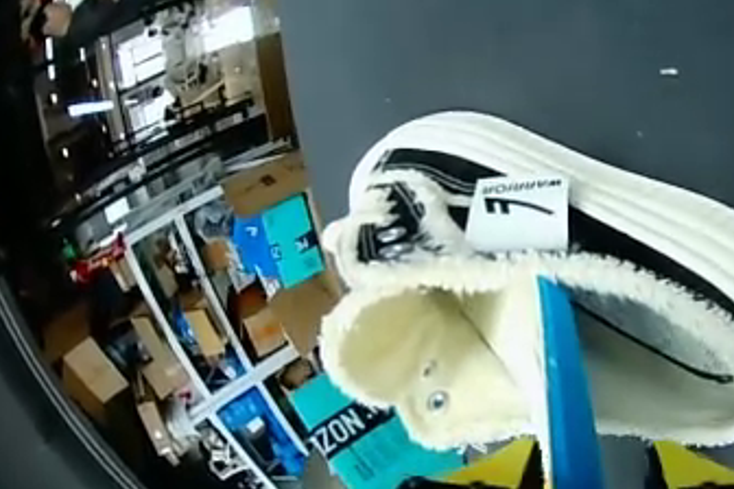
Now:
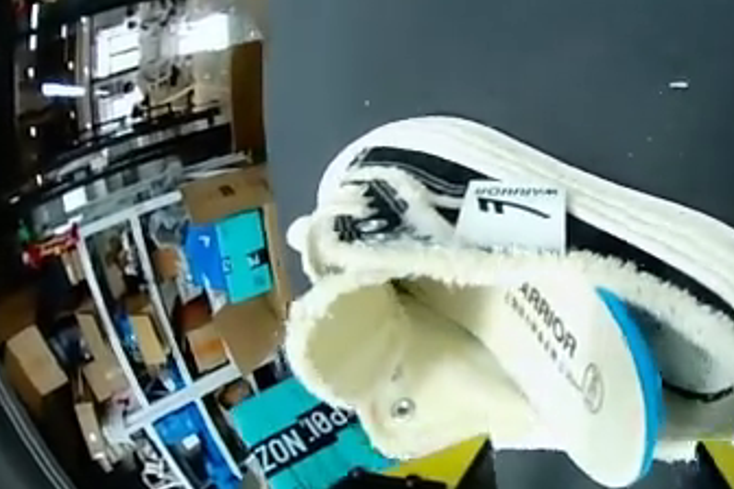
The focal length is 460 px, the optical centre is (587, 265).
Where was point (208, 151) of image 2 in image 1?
[246, 142]
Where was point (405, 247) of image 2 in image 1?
[416, 260]
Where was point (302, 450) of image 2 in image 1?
[361, 428]
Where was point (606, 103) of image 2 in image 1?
[606, 90]
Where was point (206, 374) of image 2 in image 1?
[265, 357]
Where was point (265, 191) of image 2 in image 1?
[306, 176]
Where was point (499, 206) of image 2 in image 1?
[505, 205]
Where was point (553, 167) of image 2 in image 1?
[561, 156]
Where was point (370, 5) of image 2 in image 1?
[375, 4]
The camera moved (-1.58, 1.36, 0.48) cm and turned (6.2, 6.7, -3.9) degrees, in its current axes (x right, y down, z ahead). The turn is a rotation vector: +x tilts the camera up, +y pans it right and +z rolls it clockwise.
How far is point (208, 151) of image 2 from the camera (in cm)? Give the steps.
In image 1: (246, 142)
Lens distortion: too large to triangulate
Depth ≈ 184.6 cm
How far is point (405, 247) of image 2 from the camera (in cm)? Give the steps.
In image 1: (416, 260)
Lens distortion: too large to triangulate
Depth ≈ 12.1 cm
